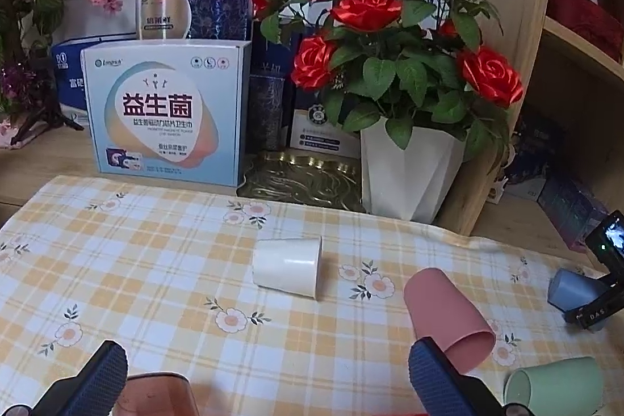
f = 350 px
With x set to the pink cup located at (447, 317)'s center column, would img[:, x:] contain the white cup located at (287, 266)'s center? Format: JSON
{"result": "no"}

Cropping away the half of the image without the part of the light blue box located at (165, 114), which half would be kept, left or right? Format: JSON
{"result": "left"}

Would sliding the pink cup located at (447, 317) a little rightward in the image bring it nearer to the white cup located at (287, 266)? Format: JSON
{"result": "no"}

